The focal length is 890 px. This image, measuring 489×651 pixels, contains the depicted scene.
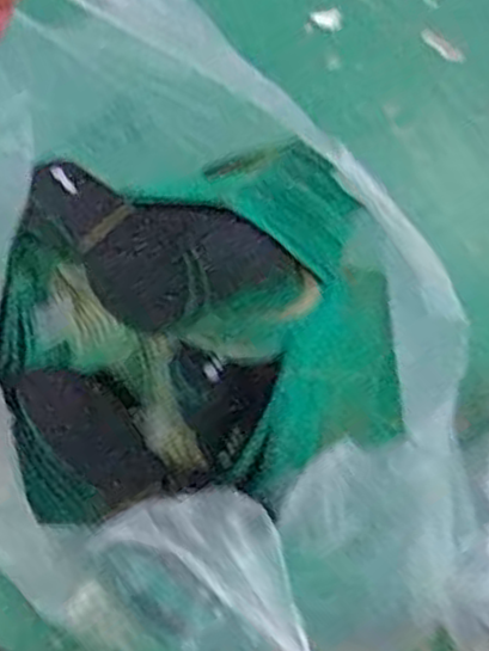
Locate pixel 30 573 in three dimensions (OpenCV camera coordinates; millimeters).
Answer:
(-155, 180, 628)

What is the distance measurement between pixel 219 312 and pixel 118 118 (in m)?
0.21

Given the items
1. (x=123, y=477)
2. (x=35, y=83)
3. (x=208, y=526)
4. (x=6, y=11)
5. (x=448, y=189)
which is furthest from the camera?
(x=448, y=189)

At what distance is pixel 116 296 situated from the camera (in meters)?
0.83

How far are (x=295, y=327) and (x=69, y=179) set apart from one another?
0.849 ft

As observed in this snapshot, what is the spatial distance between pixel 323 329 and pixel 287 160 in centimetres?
14.7

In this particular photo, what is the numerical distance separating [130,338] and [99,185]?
0.15 metres

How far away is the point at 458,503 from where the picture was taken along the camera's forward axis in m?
0.84

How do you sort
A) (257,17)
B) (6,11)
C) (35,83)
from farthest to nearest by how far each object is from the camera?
1. (257,17)
2. (35,83)
3. (6,11)

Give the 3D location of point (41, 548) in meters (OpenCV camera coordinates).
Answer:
(-0.146, 0.161, 0.624)

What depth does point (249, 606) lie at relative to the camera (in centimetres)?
60.9

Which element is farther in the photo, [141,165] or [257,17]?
[257,17]

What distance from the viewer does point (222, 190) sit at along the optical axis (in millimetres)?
813

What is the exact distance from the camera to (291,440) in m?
0.79

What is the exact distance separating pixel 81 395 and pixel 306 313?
226mm

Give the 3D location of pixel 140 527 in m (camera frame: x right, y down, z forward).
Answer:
(-0.075, 0.146, 0.631)

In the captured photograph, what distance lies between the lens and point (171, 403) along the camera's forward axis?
2.720 ft

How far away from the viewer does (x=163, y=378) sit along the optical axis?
2.725 ft

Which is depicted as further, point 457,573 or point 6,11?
point 457,573

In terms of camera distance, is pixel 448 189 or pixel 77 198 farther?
pixel 448 189

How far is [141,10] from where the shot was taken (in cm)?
60.8

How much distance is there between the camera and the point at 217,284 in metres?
0.81

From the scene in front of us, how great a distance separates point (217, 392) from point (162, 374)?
56 millimetres
